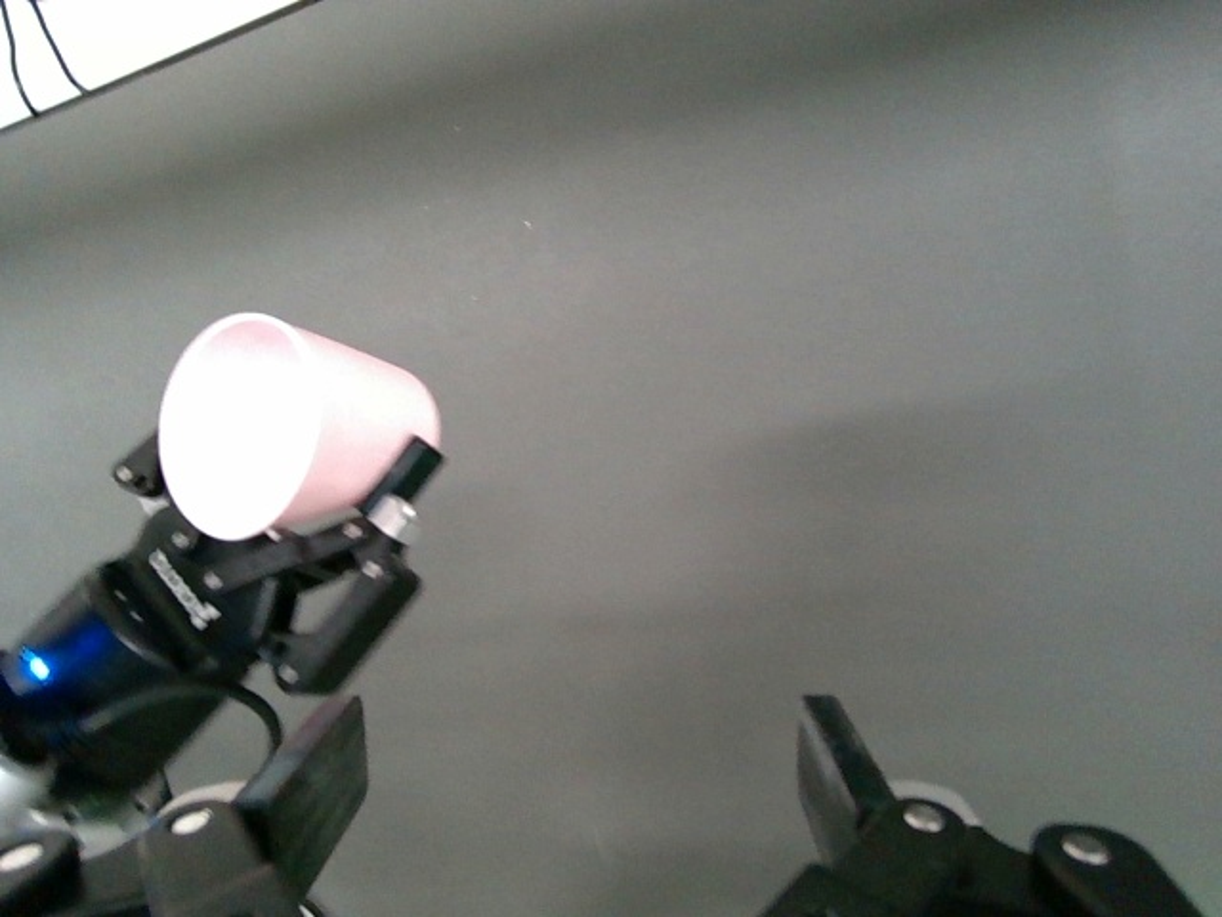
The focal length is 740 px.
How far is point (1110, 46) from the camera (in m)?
0.51
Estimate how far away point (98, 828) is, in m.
0.32
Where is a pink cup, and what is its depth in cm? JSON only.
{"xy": [287, 430], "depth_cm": 28.9}
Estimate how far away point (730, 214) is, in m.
0.60
